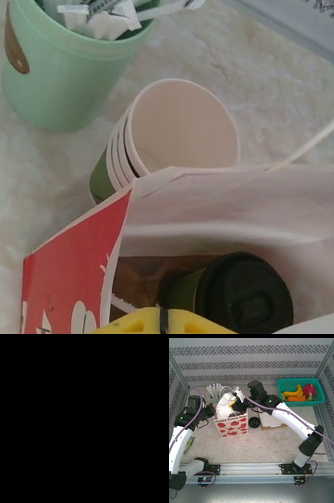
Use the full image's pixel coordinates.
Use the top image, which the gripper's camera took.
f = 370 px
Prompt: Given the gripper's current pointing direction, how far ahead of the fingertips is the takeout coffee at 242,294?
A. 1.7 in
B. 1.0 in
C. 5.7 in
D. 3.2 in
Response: C

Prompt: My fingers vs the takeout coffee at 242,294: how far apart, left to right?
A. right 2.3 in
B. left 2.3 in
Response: A

